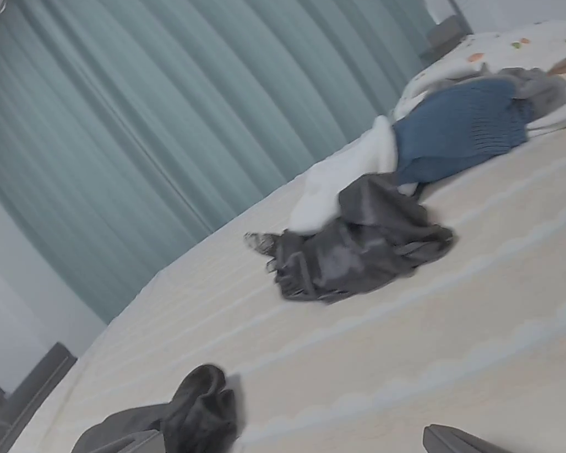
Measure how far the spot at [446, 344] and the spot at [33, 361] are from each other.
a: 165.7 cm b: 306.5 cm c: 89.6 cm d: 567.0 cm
b
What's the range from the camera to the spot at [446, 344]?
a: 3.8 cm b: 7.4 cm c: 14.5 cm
c
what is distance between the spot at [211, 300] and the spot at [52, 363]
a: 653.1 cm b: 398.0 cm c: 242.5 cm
c
